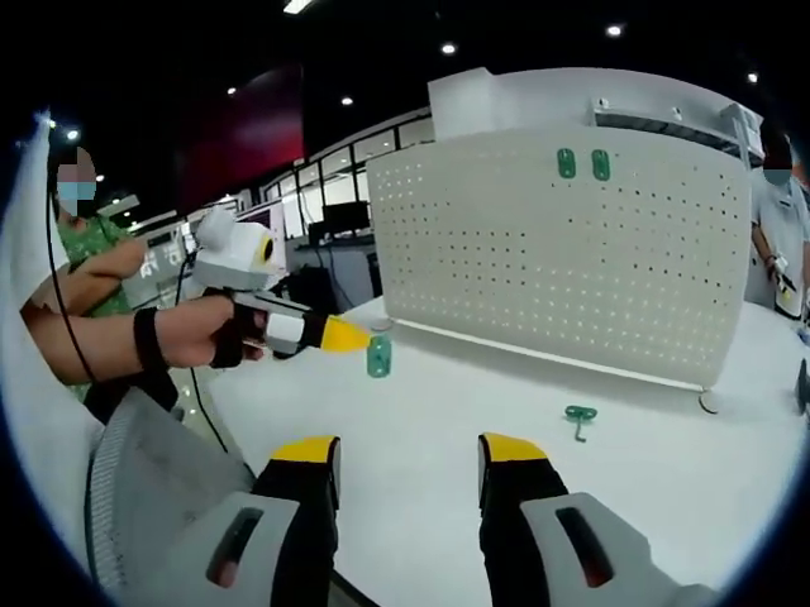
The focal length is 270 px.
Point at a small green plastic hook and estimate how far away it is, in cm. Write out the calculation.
Position in the image: (379, 355)
Edges: (379, 334), (379, 377)
Size in the image = 377 − 334 = 43 px
Physical size ≈ 4.1 cm
Depth = focal length × physical size / size in the image = 270 × 4.1 / 43 = 25.7 cm
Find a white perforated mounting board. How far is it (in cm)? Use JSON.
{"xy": [570, 272], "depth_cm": 34.2}
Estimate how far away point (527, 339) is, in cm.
42.8
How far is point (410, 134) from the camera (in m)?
3.404
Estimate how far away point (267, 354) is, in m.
0.537
